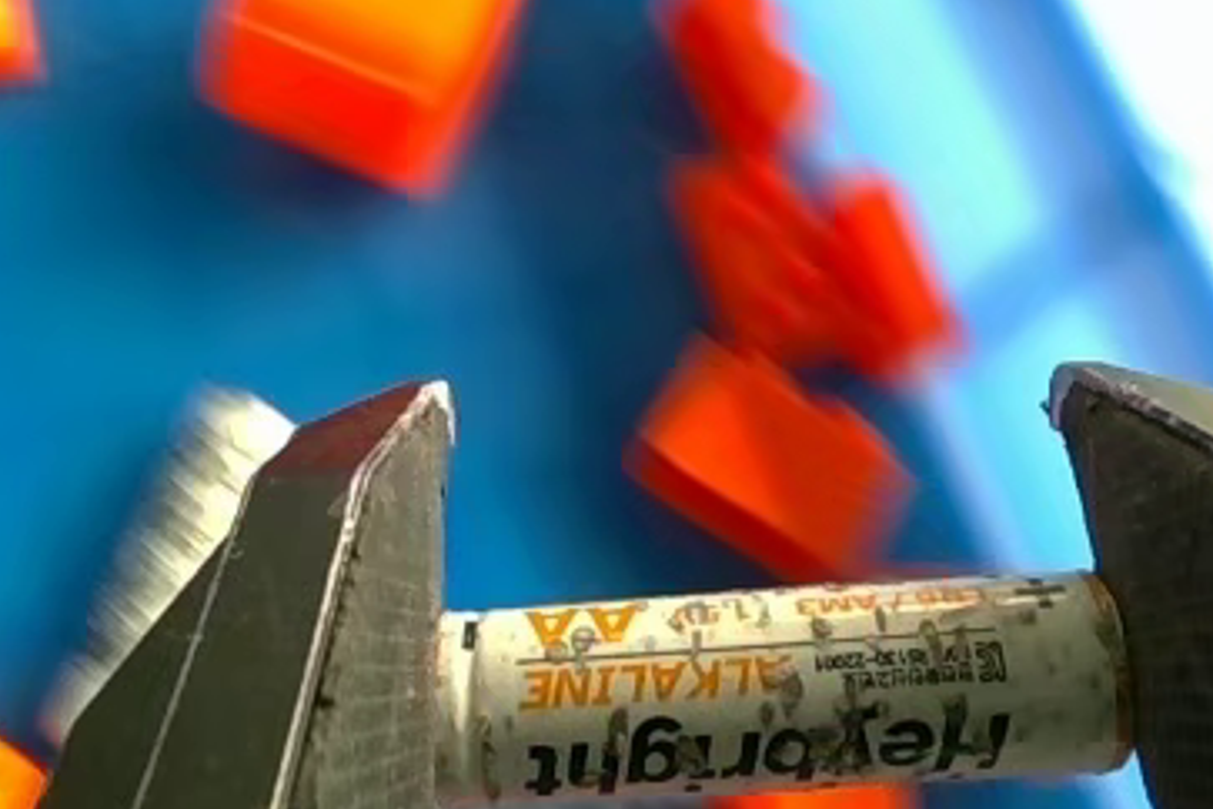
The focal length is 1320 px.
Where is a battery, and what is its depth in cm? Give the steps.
Pixel: (773, 693)
Endpoints: (444, 718), (1123, 668)
Apparent size = √((1123 - 444)² + (718 - 668)²) = 681 px
Actual size ≈ 4.8 cm
Distance = focal length × actual size / apparent size = 1320 × 4.8 / 681 = 9.3 cm
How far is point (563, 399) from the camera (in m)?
0.181
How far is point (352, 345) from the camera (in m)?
0.177
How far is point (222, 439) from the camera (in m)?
0.164
